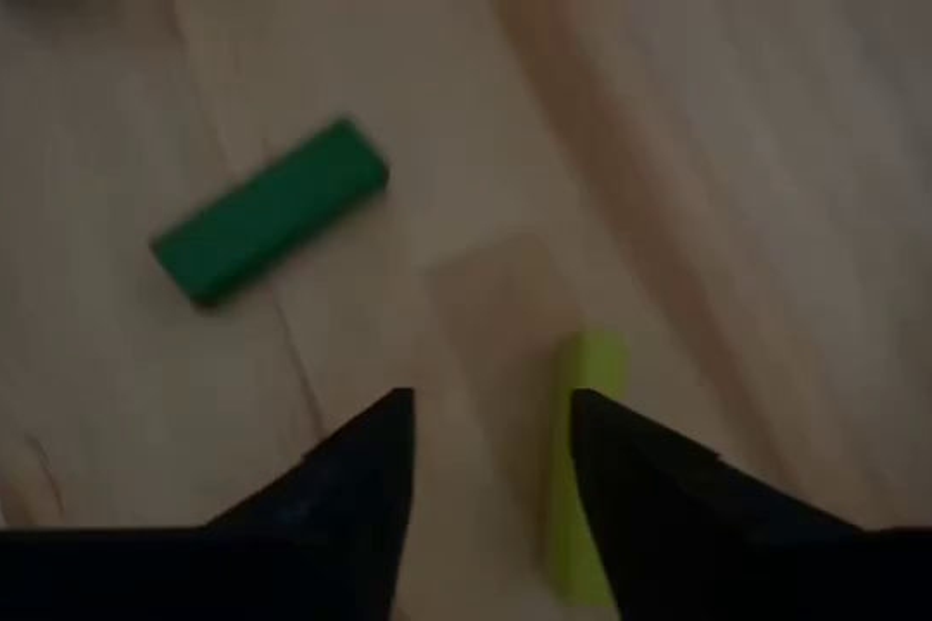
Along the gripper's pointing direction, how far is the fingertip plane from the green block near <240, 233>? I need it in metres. Around 0.070 metres forward.
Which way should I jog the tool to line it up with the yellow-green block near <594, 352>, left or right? I'd say right.
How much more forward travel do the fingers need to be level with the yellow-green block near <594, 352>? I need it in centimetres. Looks like 6.0 centimetres.
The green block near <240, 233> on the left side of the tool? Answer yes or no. yes
